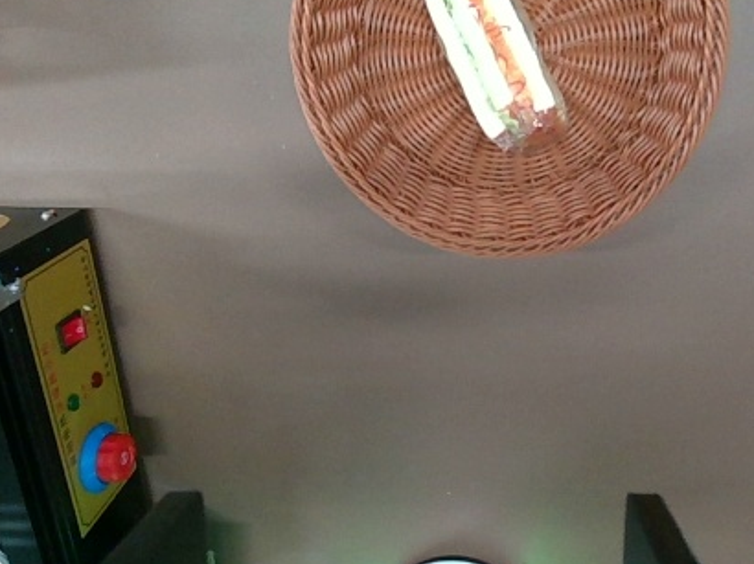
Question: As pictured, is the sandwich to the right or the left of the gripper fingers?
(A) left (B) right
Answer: (B) right

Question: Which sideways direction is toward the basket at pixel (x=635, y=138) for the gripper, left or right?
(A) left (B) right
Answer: (B) right

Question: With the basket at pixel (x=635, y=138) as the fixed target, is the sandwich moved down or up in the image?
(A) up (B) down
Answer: (B) down

